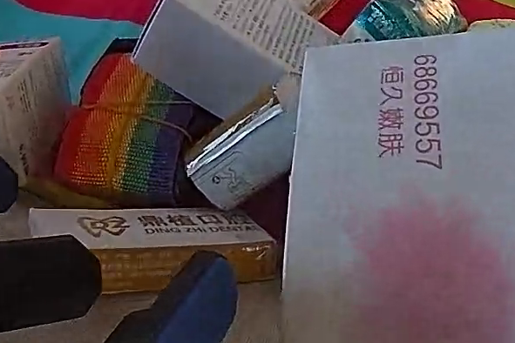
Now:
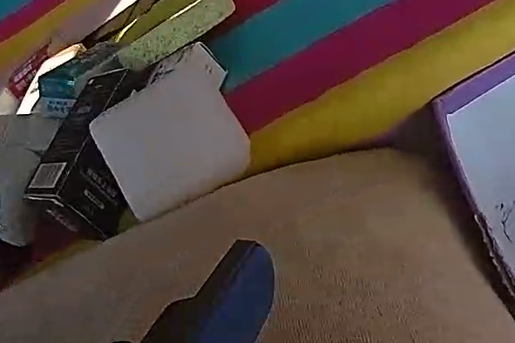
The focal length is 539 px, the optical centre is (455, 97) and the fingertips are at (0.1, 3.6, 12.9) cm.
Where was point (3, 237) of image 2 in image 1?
[200, 181]
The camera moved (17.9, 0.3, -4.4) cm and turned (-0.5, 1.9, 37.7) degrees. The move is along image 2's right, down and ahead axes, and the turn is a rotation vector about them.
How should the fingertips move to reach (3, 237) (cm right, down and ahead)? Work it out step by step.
Match in image 1: (200, 181)
Lens distortion: too large to triangulate
Estimated depth: about 20.1 cm
Right of the camera: about -23.8 cm
Down from the camera: about 7.3 cm
From the fingertips = (right, down, depth) - fingertips = (-23.8, 7.3, 20.1) - (0.1, 3.6, 12.9) = (-23.9, 3.7, 7.2) cm
Between the fingers? no
